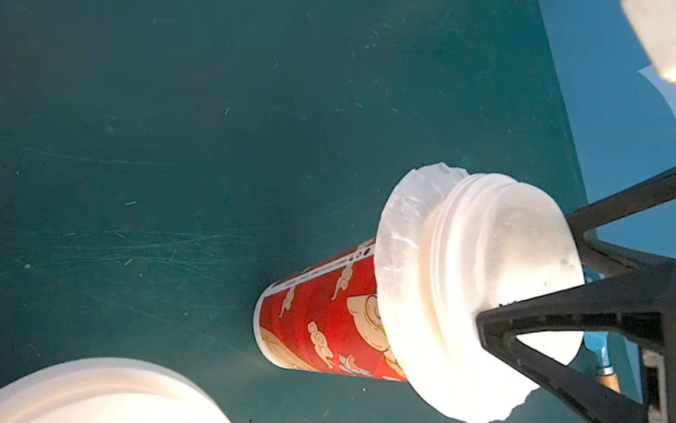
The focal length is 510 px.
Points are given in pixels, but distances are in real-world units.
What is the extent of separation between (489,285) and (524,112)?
44.3 centimetres

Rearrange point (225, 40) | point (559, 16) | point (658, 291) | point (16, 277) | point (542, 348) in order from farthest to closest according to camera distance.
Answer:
point (559, 16) → point (225, 40) → point (16, 277) → point (542, 348) → point (658, 291)

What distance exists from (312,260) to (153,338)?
126 millimetres

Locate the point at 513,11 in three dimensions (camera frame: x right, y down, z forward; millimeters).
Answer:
(209, -218, 620)

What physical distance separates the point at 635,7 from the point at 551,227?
0.096 metres

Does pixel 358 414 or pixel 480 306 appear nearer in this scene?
pixel 480 306

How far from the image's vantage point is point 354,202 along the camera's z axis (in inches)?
16.51

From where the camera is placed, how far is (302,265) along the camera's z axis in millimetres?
378

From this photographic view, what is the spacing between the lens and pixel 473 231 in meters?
0.206

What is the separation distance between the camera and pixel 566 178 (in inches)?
24.60

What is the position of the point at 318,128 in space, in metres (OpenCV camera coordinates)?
(-0.015, -0.060, 0.413)

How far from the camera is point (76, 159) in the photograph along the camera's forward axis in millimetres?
303

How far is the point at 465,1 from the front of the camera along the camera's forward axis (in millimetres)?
565

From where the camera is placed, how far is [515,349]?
0.610ft

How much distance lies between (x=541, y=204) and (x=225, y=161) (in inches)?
8.55

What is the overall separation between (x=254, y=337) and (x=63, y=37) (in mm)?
207

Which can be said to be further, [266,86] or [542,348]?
[266,86]

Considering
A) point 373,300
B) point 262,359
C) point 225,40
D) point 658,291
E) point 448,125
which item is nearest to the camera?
point 658,291

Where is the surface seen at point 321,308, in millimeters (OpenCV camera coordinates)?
(-9, 51, 279)

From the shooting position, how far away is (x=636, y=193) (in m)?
0.222

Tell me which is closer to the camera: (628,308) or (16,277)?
(628,308)

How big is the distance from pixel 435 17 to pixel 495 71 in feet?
0.320

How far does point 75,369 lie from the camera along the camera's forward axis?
137 millimetres
